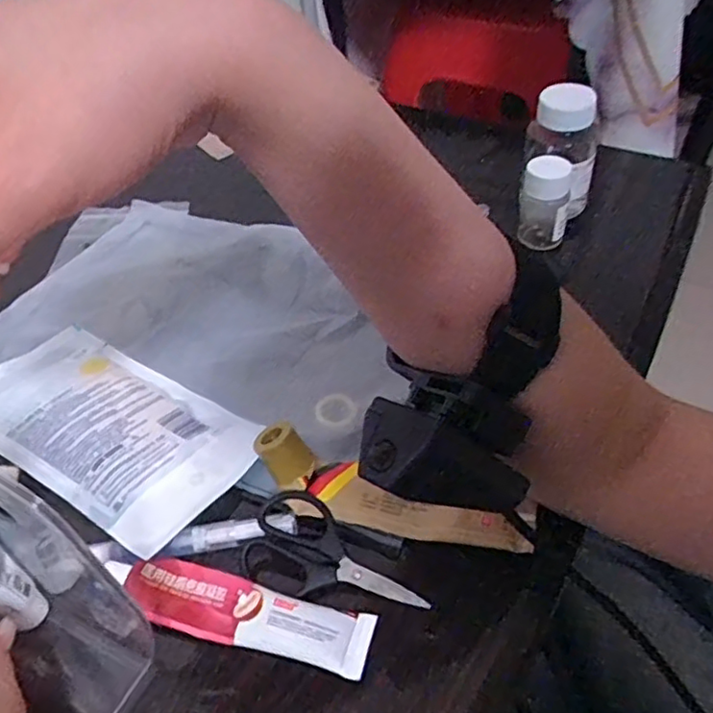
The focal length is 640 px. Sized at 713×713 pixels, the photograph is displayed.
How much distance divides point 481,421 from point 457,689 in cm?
11.9

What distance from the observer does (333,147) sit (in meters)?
0.182

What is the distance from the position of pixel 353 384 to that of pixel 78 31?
0.247 m

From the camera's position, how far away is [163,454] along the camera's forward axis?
0.336 metres

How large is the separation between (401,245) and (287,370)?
198 mm

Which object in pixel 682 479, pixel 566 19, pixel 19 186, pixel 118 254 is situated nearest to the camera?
pixel 19 186

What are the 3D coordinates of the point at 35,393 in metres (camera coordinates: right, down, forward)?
(-0.191, 0.022, 0.383)

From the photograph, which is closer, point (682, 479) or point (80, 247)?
point (682, 479)

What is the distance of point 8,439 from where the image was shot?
1.158 feet

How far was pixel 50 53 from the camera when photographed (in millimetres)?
149

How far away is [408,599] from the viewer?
284 millimetres

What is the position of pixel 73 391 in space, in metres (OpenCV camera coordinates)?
(-0.166, 0.021, 0.379)

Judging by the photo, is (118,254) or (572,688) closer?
(118,254)

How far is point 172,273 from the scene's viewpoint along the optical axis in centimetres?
44.0

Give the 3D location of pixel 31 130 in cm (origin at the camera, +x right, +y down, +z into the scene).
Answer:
(-7.5, -5.2, 14.9)

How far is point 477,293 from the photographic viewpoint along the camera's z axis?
0.717 ft

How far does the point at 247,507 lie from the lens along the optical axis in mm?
331

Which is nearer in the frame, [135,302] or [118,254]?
[135,302]

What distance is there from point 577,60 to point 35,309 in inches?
24.53

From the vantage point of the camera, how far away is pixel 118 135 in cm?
15.6

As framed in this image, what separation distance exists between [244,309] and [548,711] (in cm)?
41.9

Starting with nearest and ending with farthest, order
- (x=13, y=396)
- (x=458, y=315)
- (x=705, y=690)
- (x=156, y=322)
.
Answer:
1. (x=458, y=315)
2. (x=13, y=396)
3. (x=156, y=322)
4. (x=705, y=690)

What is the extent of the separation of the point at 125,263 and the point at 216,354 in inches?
4.59
